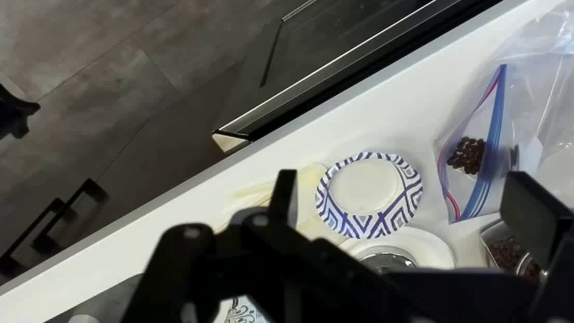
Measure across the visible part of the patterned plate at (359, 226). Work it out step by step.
Actual size ≈ 14.7 cm
Edges: (316, 193), (421, 197)
Apparent size = sqrt((421 - 316)^2 + (197 - 193)^2) = 105 px
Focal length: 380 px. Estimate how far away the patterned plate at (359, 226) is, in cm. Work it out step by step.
Distance = focal length * actual size / apparent size = 380 * 14.7 / 105 = 53.2 cm
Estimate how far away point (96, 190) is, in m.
0.955
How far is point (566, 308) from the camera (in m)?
0.074
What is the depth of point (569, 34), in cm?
46.3
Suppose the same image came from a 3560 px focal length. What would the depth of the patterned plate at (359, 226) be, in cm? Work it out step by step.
Distance = focal length * actual size / apparent size = 3560 * 14.7 / 105 = 498.4 cm
